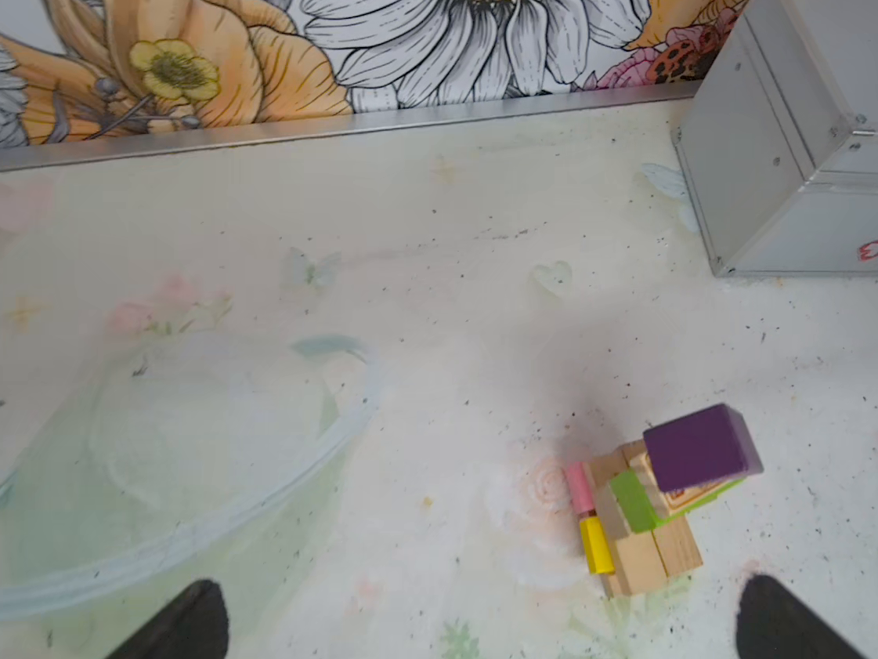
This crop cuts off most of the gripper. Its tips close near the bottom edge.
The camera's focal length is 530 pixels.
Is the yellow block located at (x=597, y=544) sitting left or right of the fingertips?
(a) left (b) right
b
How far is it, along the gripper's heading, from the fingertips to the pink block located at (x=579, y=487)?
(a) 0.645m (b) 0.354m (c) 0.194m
c
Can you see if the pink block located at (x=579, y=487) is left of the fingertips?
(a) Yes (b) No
b
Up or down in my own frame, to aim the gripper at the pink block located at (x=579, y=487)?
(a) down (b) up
a
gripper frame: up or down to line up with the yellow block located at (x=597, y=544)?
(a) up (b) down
b
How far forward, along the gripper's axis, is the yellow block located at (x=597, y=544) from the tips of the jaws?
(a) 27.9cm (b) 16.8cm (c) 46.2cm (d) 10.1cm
b
